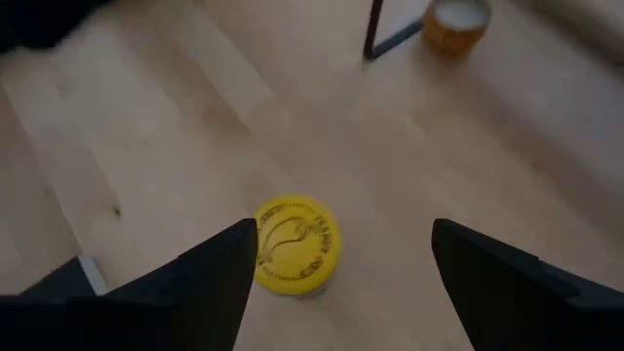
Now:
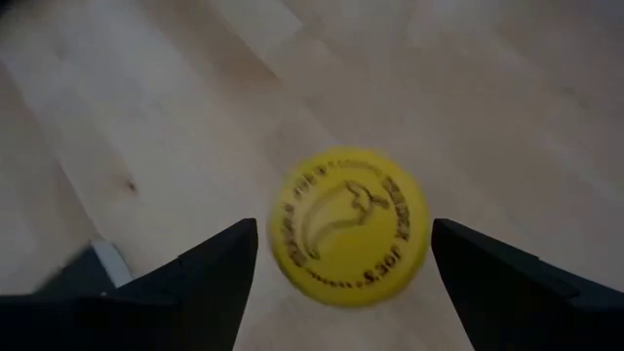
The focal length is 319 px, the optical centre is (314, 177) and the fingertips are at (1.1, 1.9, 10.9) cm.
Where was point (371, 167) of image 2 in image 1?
[309, 208]
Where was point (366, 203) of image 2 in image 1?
[303, 230]
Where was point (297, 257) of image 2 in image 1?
[260, 260]
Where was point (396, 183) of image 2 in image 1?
[323, 219]
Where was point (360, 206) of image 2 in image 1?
[300, 232]
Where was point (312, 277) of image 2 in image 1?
[267, 272]
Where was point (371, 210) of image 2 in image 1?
[307, 234]
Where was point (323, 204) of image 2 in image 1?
[278, 229]
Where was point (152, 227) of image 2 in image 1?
[132, 246]
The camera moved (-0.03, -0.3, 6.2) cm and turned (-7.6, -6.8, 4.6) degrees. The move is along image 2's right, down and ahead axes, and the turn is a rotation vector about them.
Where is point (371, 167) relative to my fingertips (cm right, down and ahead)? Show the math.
Match in image 1: (309, 208)
Lens distortion: small
With the camera's turn undone = (309, 208) rotated by (7.6, 6.8, -4.6) degrees = (348, 164)
Disparity in x = 348 − 371 = -23 px
Pixels from centre = 348 − 314 = 34 px
Depth = (focal length × move right − pixels from centre × move ahead) ÷ disparity = (319 × (-0.03) − 34 × 6.2) ÷ (-23) = (-9.57 − 210.8) ÷ (-23) = -220.37 ÷ (-23) = 9.6 cm
Right of the camera = (x − centre x) × depth ÷ focal length = (371 − 314) × 9.6 ÷ 319 = 1.7 cm
Down from the camera = (y − centre y) × depth ÷ focal length = (167 − 177) × 9.6 ÷ 319 = -0.3 cm
From the fingertips = (right, down, depth) − fingertips = (1.7, -0.3, 9.6) − (1.1, 1.9, 10.9) = (0.6, -2.2, -1.3) cm
Between the fingers? no
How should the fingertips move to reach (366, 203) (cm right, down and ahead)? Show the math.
Match in image 1: (303, 230)
Lens distortion: small
With the camera's turn undone = (303, 230) rotated by (7.6, 6.8, -4.6) degrees = (343, 187)
Disparity in x = 343 − 366 = -23 px
Pixels from centre = 343 − 314 = 29 px
Depth = (focal length × move right − pixels from centre × move ahead) ÷ disparity = (319 × (-0.03) − 29 × 6.2) ÷ (-23) = (-9.57 − 179.8) ÷ (-23) = -189.37 ÷ (-23) = 8.2 cm
Right of the camera = (x − centre x) × depth ÷ focal length = (366 − 314) × 8.2 ÷ 319 = 1.3 cm
Down from the camera = (y − centre y) × depth ÷ focal length = (203 − 177) × 8.2 ÷ 319 = 0.7 cm
From the fingertips = (right, down, depth) − fingertips = (1.3, 0.7, 8.2) − (1.1, 1.9, 10.9) = (0.2, -1.2, -2.7) cm
Between the fingers? no
